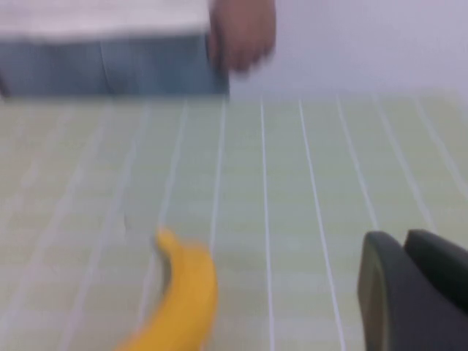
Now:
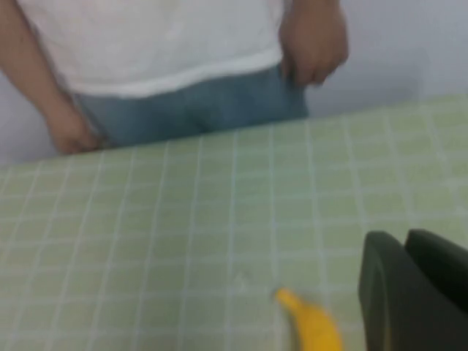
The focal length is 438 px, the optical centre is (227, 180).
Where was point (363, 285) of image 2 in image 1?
on the gripper
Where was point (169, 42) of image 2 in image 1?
out of view
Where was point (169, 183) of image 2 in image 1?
[63, 134]
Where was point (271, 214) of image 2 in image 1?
[172, 167]
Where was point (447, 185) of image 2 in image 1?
[350, 161]
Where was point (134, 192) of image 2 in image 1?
[21, 137]
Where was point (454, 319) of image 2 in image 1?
on the gripper
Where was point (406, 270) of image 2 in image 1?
on the gripper
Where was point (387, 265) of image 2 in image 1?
on the gripper
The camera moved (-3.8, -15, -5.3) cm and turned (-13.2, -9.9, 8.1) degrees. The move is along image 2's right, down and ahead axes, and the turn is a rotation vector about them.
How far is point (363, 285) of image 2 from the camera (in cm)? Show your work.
Same point in image 1: it moves with the camera, so can't triangulate
Depth by eye ≈ 11.9 cm
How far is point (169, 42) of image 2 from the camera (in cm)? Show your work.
Same point in image 1: out of view, so can't triangulate
Depth by eye ≈ 53.3 cm
